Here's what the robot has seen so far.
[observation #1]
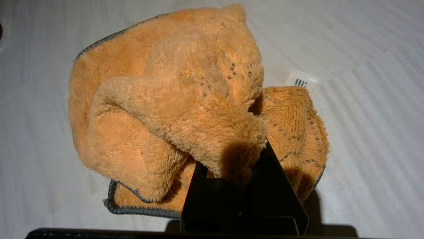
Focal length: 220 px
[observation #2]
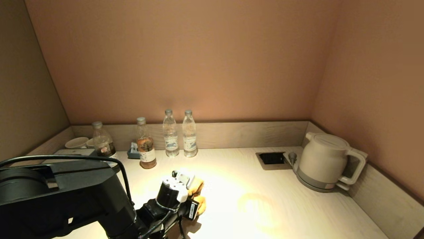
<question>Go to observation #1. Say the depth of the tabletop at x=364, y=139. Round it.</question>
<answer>6 inches</answer>
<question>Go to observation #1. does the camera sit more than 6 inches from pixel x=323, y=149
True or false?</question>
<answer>False</answer>
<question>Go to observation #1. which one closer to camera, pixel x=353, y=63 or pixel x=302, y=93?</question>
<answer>Pixel x=302, y=93</answer>
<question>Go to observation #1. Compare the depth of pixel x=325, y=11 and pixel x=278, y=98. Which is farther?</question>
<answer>Pixel x=325, y=11</answer>
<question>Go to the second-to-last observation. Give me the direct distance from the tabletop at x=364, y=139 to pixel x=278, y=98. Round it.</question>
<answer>3 inches</answer>
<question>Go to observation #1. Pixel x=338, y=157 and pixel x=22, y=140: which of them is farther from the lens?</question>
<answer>Pixel x=22, y=140</answer>
